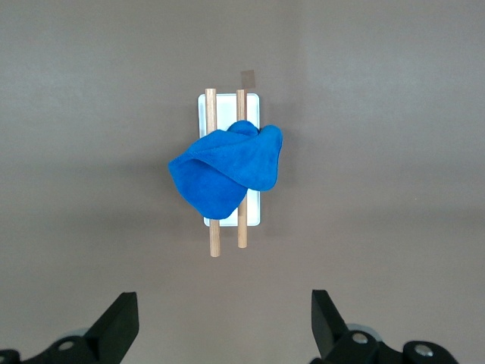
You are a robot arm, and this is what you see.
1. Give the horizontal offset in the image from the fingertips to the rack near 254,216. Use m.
0.029 metres right
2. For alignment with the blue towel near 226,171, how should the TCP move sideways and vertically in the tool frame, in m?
0.013 metres left / 0.062 metres up
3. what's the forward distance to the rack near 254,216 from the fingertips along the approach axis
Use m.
0.385 metres
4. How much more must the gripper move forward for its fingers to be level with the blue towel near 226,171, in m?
0.205 metres
